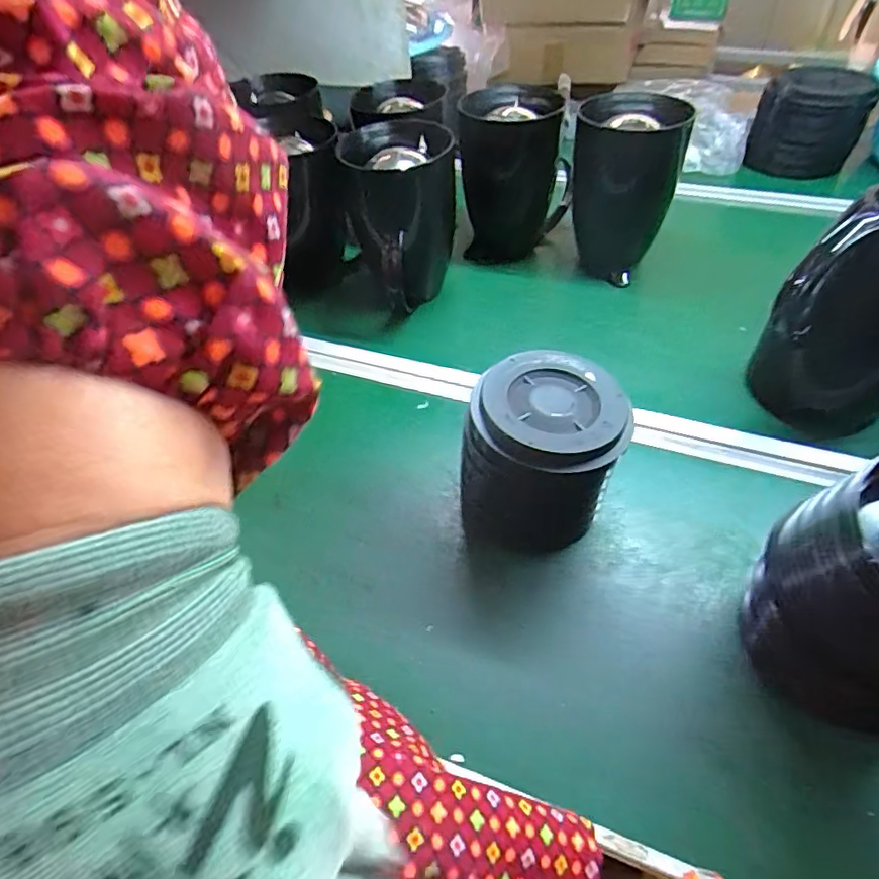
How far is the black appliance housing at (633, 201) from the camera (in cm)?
70.9
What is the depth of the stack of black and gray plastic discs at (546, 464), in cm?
46.2
